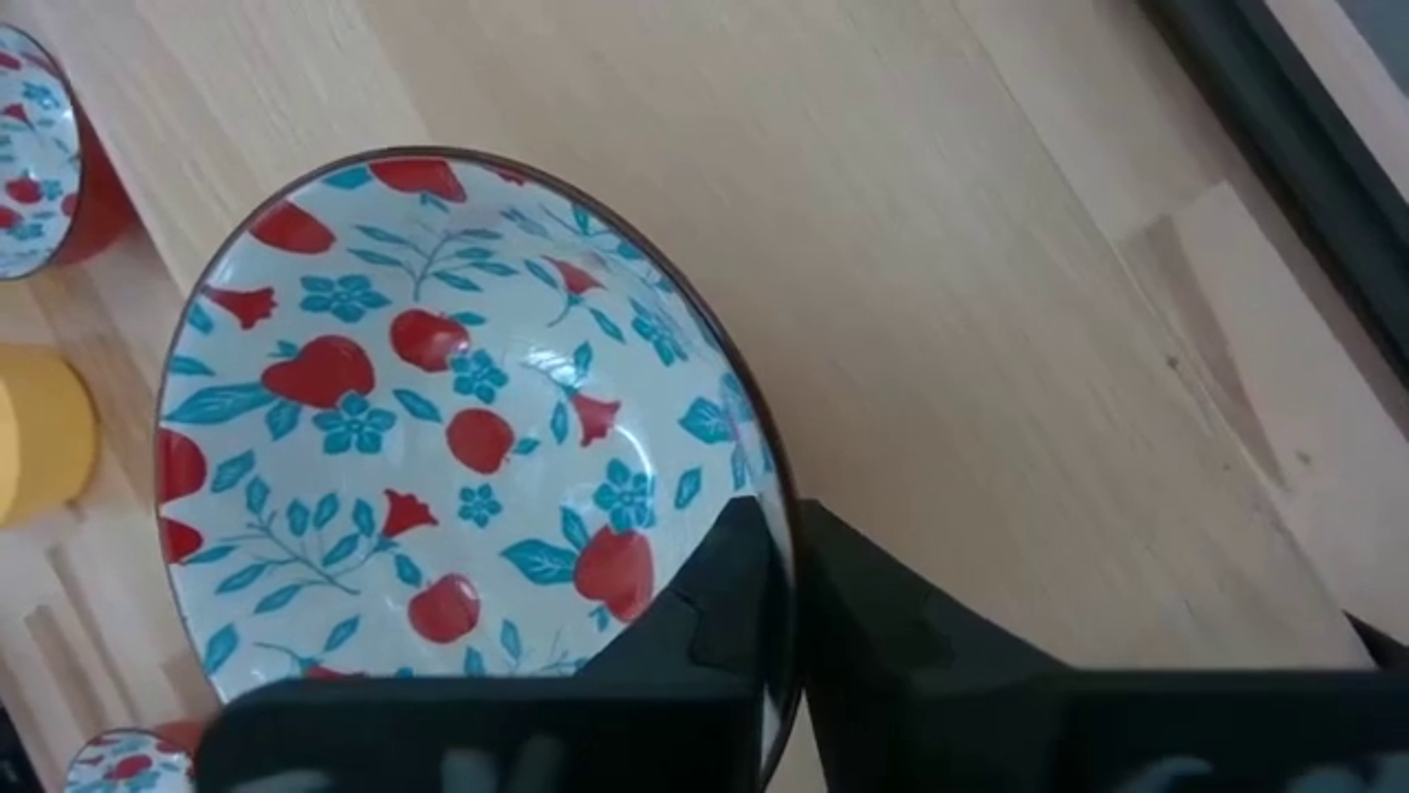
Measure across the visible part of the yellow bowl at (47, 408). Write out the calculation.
Physical span: about 9.0 cm
Edges: (48, 349), (48, 507)
Span in the image = 507 - 349 = 158 px
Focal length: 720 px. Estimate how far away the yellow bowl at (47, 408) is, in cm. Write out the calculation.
Depth = focal length * physical span / span in the image = 720 * 9.0 / 158 = 41.0 cm
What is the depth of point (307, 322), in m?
0.127
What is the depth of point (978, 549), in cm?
14.0
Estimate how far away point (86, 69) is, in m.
0.196
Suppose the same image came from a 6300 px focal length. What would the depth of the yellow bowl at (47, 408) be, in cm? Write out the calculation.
Depth = focal length * physical span / span in the image = 6300 * 9.0 / 158 = 358.9 cm
